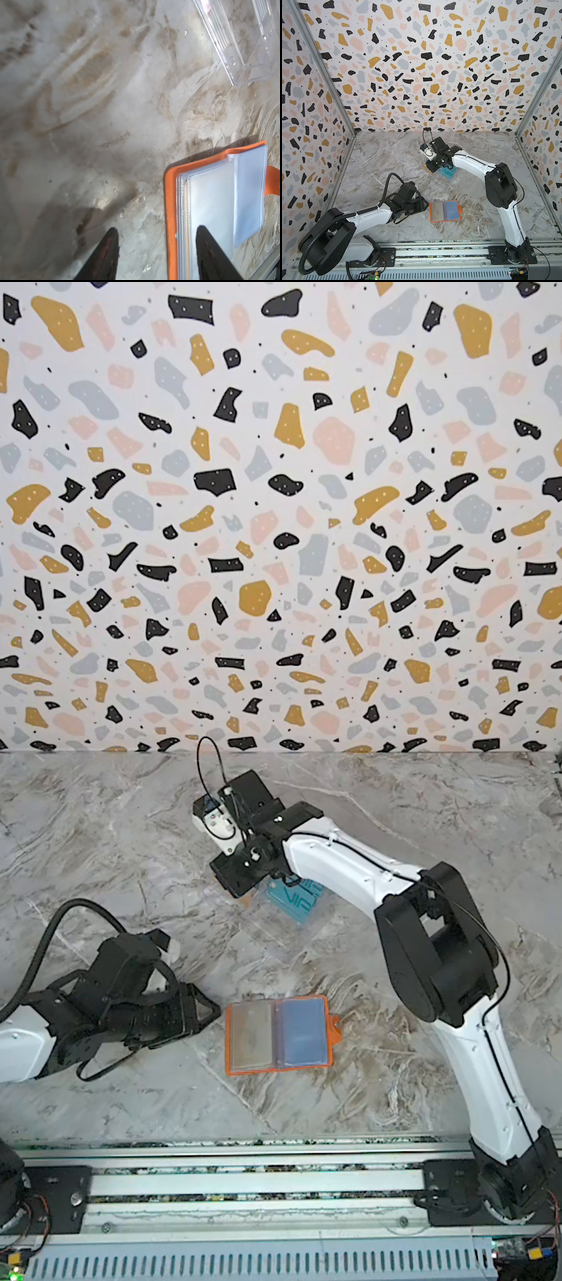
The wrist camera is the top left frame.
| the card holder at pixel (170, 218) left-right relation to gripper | right |
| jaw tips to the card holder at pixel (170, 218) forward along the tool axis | 3 centimeters |
